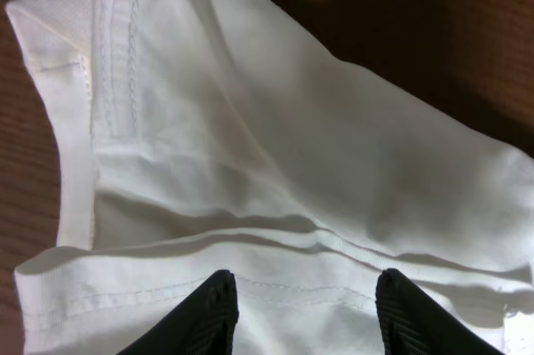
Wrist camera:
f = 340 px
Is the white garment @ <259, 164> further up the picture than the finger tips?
yes
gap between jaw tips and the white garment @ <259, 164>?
4.8 cm
